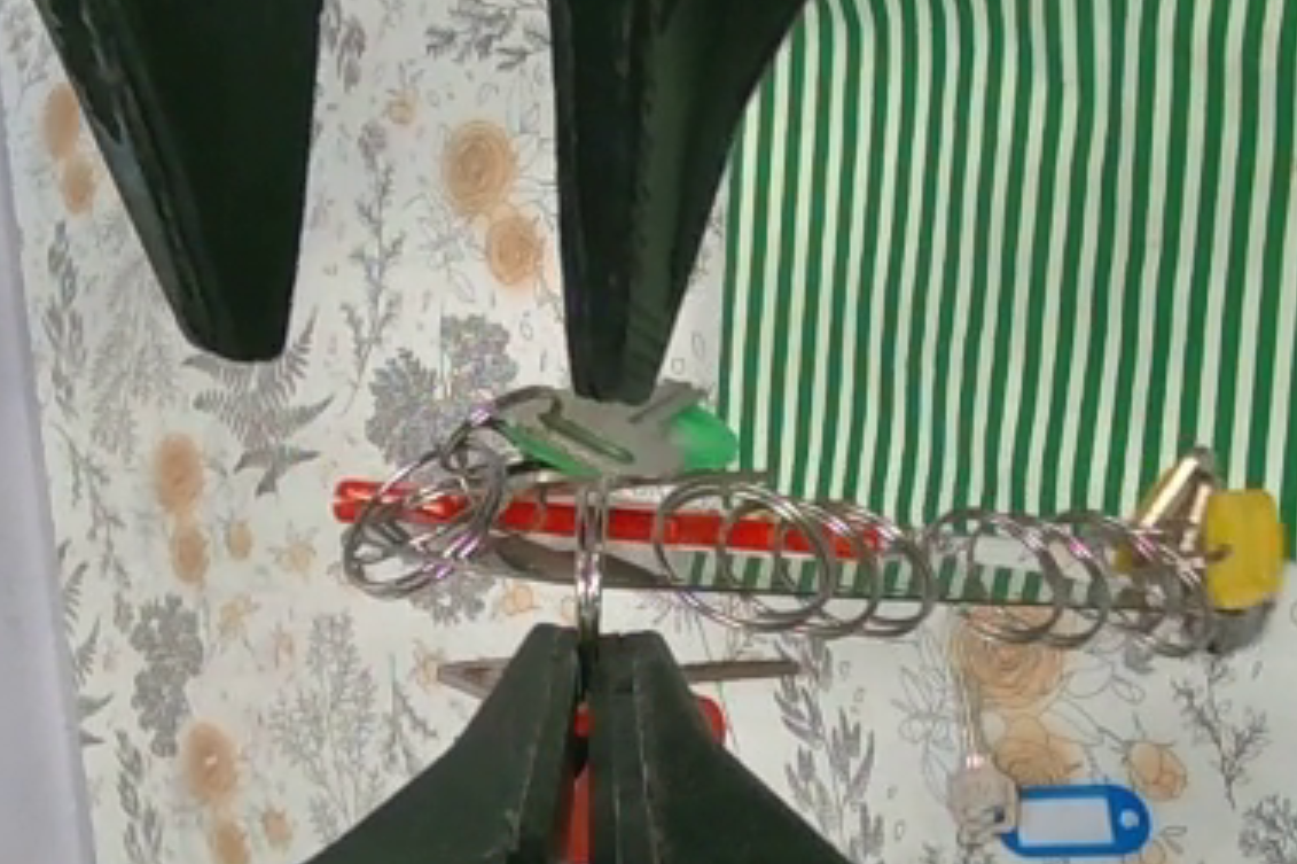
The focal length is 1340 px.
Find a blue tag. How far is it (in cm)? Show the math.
Position in the image: (1064, 820)
Opposite edges: (1020, 820), (1150, 820)
Size in pixels = 1150 - 1020 = 130 px
Actual size ≈ 4.0 cm
Distance from the camera = focal length · actual size / size in pixels = 1340 · 4.0 / 130 = 41.2 cm
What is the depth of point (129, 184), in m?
0.121
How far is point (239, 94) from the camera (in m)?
0.126
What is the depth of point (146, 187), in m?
0.119
